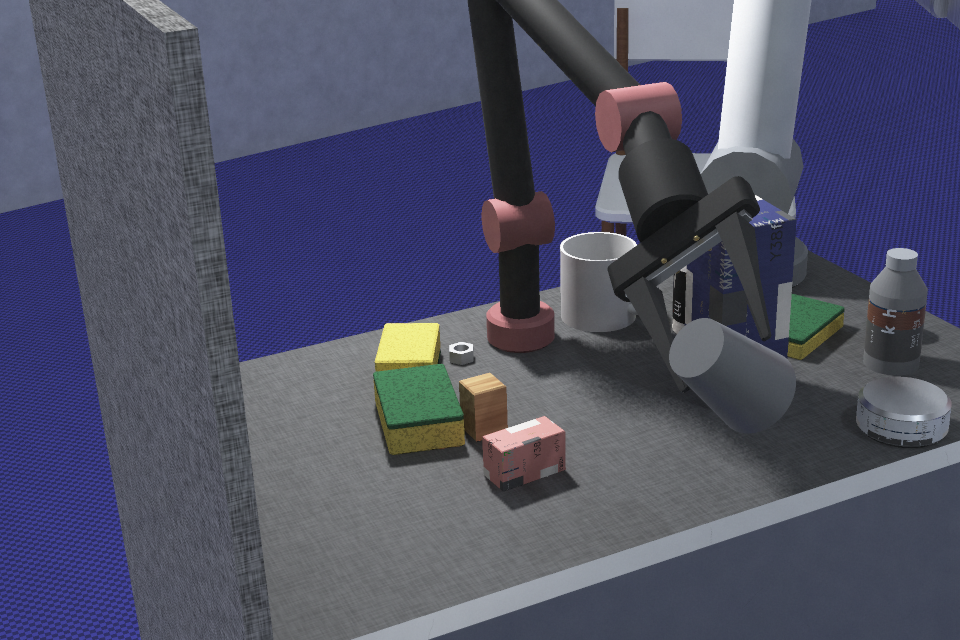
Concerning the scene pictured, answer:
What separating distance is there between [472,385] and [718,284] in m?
0.253

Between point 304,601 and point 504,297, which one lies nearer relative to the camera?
point 304,601

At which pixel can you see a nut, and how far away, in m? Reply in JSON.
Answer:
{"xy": [461, 353], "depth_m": 1.465}

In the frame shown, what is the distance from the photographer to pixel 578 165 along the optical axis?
15.538ft

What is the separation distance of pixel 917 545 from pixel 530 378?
23.55 inches

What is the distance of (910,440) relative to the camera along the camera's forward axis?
1276 millimetres

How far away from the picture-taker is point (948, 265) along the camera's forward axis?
385.0cm

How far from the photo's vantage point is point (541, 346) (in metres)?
1.492

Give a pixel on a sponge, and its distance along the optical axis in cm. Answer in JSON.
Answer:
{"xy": [418, 409], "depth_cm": 131.5}

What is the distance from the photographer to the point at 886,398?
4.264 feet

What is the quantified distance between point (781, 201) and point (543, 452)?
0.487 metres

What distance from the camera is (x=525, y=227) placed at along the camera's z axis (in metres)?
1.437

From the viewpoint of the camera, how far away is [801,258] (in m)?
1.615

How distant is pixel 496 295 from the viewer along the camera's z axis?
3.777 m

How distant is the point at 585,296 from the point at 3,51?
11.026 ft

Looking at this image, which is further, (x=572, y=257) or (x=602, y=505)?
(x=572, y=257)

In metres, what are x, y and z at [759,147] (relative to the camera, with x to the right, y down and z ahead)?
(0.315, -0.195, 1.554)

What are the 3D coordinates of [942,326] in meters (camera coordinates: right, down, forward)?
(0.508, 0.007, 1.513)

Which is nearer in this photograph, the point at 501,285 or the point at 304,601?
the point at 304,601
